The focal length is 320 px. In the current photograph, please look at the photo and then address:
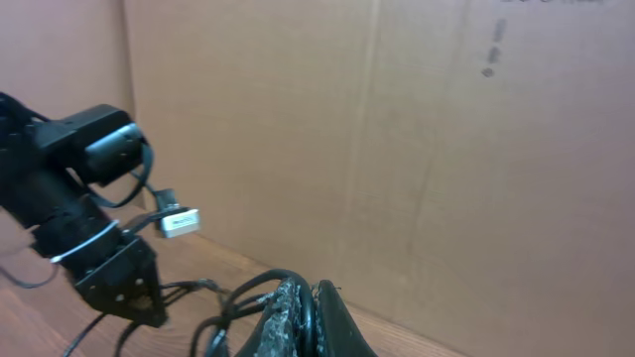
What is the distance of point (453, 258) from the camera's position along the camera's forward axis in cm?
57.9

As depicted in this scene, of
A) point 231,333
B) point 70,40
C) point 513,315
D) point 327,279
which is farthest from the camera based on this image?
point 70,40

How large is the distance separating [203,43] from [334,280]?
0.613 meters

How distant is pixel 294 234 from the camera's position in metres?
0.749

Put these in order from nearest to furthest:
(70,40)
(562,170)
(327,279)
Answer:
1. (562,170)
2. (327,279)
3. (70,40)

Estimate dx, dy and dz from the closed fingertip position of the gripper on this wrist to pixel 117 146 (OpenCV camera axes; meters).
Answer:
(-0.194, -0.065, 0.220)

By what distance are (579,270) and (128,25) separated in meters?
1.101

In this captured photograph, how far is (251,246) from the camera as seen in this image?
2.731 ft

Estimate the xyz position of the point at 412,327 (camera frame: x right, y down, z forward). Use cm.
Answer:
(20.2, 31.3, 66.3)

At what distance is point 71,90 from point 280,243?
0.678 metres

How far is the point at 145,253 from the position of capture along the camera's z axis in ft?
1.069

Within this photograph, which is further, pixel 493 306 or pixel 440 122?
pixel 493 306

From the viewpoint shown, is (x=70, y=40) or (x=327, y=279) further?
(x=70, y=40)

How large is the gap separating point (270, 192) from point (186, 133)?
29.1 cm

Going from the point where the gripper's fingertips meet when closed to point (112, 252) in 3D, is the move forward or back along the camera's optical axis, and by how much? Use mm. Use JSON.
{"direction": "forward", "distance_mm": 214}

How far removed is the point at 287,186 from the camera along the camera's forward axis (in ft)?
2.362

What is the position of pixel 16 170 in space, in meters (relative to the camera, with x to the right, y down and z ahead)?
(-0.245, -0.006, 0.262)

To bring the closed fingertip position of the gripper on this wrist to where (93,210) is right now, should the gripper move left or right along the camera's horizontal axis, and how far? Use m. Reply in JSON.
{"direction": "left", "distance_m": 0.213}

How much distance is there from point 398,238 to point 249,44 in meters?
0.495

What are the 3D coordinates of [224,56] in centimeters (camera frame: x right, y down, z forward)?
(-19.8, -26.5, 70.4)

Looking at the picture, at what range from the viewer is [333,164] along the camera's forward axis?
2.117 feet

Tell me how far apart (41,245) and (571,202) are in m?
0.645

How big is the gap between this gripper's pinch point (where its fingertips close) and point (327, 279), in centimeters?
67.5

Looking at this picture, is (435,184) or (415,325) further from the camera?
(415,325)

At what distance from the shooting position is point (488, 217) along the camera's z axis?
53.0 cm

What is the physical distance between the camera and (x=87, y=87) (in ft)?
2.839

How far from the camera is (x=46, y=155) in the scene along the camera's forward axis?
0.910ft
